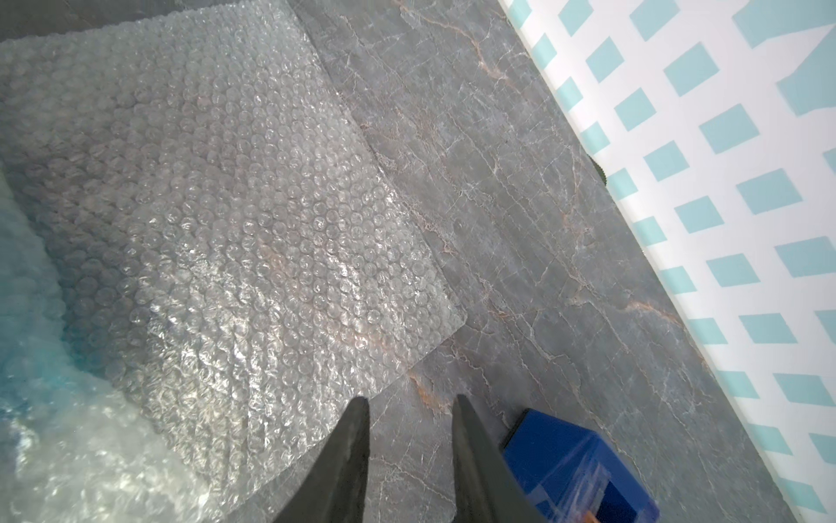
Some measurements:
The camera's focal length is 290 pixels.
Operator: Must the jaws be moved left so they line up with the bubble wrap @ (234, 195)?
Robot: Yes.
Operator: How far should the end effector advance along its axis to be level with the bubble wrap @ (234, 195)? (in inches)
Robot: 5.5 in from the fingertips.
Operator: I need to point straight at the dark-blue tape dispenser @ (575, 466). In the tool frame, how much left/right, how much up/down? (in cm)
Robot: You'd move 9.4 cm right and 9.1 cm down.
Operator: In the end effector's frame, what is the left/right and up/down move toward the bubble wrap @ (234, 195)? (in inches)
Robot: Move 5.0 in left and 1.2 in up.
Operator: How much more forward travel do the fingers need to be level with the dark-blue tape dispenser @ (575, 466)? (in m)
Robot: Estimated 0.038 m.
